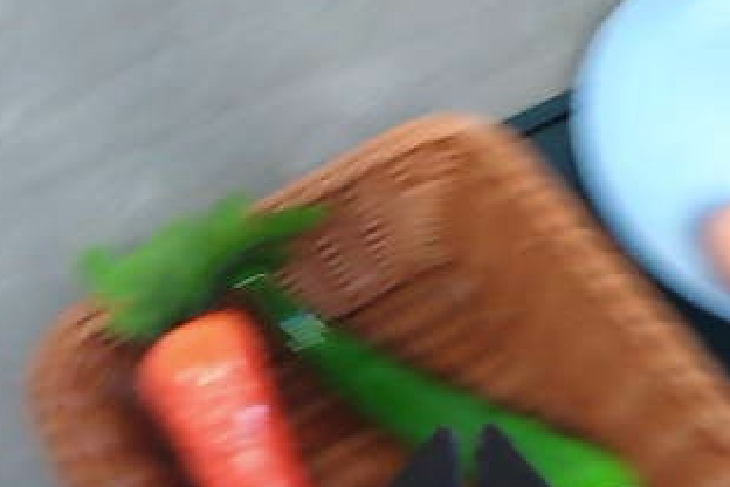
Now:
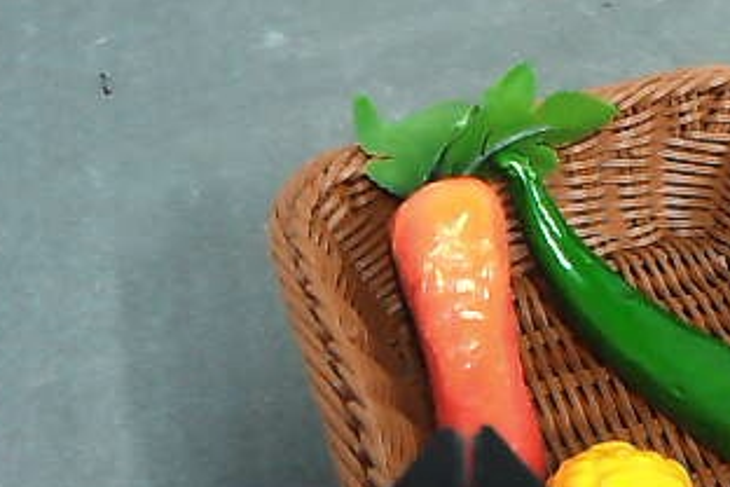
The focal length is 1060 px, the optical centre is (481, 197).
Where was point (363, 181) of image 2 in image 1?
[107, 333]
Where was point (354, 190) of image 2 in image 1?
[101, 343]
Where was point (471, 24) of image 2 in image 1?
[199, 61]
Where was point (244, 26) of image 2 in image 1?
out of view
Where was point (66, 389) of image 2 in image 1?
out of view
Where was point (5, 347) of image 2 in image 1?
out of view
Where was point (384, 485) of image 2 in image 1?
out of view
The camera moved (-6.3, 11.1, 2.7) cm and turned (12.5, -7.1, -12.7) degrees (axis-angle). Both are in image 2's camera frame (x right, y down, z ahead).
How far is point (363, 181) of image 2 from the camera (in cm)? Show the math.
In image 1: (107, 333)
Lens distortion: small
Without the rotation = (107, 333) rotated by (-12.5, 7.1, 12.7) degrees = (189, 493)
Disparity in y = 493 − 181 = 312 px
Pixels from centre = 493 − 197 = 296 px
Depth = (focal length × move down − pixels from centre × move ahead) ÷ disparity = (1060 × 11.1 − 296 × 2.7) ÷ 312 = (11766 − 799.2) ÷ 312 = 10966.8 ÷ 312 = 35.1 cm
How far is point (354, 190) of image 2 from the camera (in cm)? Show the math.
In image 1: (101, 343)
Lens distortion: small
Without the rotation = (101, 343) rotated by (-12.5, 7.1, 12.7) degrees = (181, 502)
Disparity in y = 502 − 190 = 312 px
Pixels from centre = 502 − 197 = 305 px
Depth = (focal length × move down − pixels from centre × move ahead) ÷ disparity = (1060 × 11.1 − 305 × 2.7) ÷ 312 = (11766 − 823.5) ÷ 312 = 10942.5 ÷ 312 = 35.1 cm
